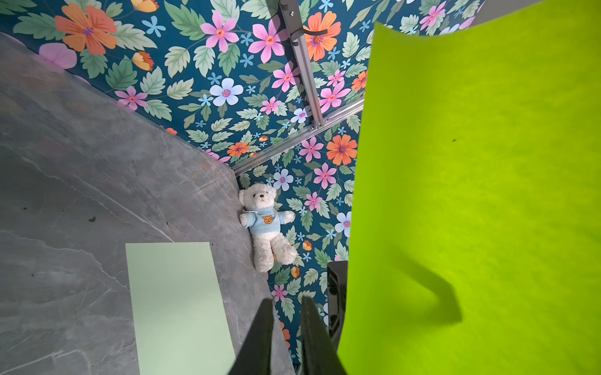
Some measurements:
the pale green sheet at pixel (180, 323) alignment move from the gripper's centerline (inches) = 8 to the left; 11 down
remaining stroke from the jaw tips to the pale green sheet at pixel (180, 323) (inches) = 7
